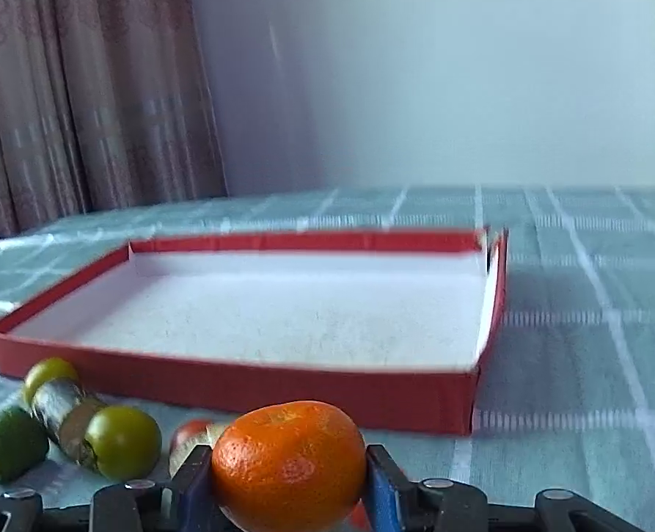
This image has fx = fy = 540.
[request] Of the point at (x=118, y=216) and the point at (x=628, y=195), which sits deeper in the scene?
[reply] The point at (x=118, y=216), it's more distant.
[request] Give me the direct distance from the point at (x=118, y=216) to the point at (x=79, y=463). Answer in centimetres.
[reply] Best guess: 61.4 centimeters.
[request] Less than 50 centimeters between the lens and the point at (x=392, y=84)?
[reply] no
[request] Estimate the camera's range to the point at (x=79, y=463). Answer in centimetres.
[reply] Estimated at 22.1 centimeters.
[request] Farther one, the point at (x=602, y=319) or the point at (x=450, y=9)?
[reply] The farther one is the point at (x=450, y=9).
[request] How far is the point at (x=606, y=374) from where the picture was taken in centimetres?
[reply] About 25.7 centimeters from the camera.
